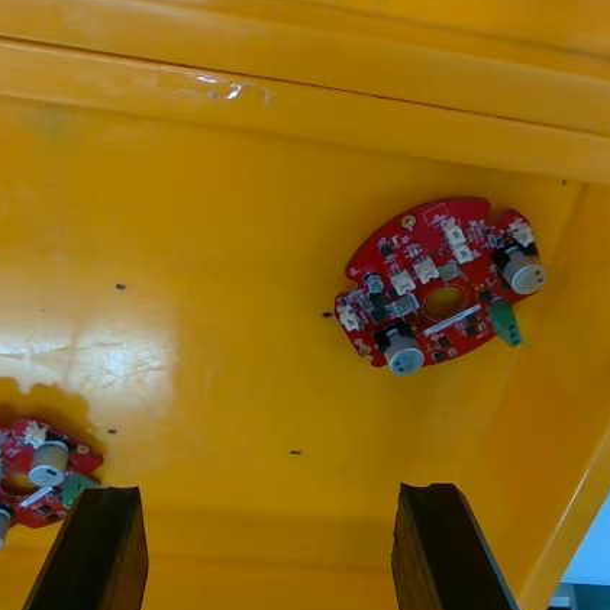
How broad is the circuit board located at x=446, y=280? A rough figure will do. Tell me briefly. 9 cm or so.
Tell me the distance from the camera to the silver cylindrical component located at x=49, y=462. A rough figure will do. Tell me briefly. 26 cm from the camera.
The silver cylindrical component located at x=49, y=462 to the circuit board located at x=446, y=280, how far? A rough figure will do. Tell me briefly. Close to 20 cm.
